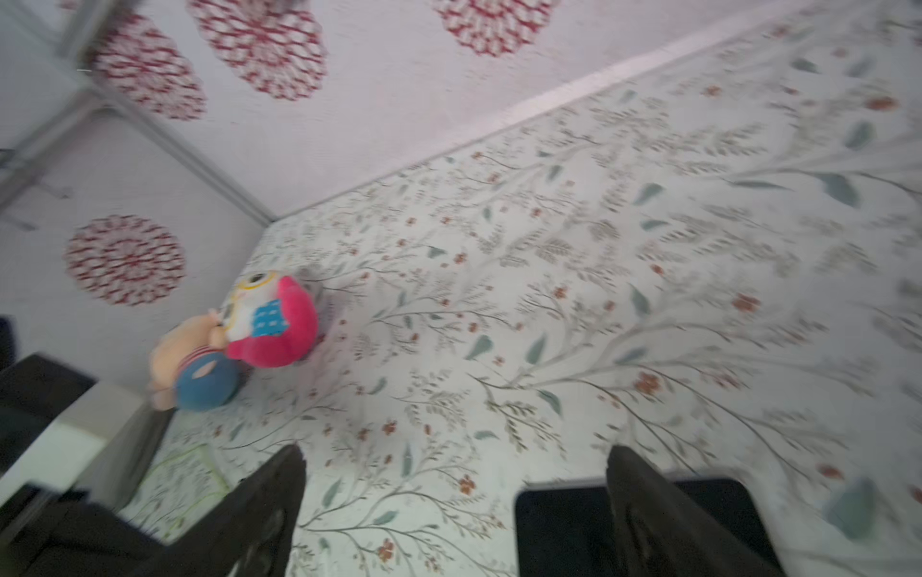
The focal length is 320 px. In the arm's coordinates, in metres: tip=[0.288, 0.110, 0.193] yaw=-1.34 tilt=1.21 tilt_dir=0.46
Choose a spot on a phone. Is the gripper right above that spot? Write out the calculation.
Phone: at (564, 529)
Going straight down, the gripper lands at: (595, 524)
Error right in the picture ≈ -0.020 m
Error up in the picture ≈ -0.001 m
Picture right, in the arm's axes = (cos(yaw), sin(yaw)) = (cos(-1.34), sin(-1.34)) = (0.229, -0.973)
Picture up, in the arm's axes = (-sin(yaw), cos(yaw)) = (0.973, 0.229)
Move = error right * picture right + error up * picture up = -0.020 * (0.229, -0.973) + (-0.001) * (0.973, 0.229) = (-0.006, 0.019) m
Target = tip + move = (0.288, 0.110) + (-0.006, 0.019) = (0.282, 0.129) m
Length of the move = sqrt((-0.006)^2 + 0.019^2) = 0.01992 m
Lined up (within 0.02 m)? 0.01992 < 0.02, so yes
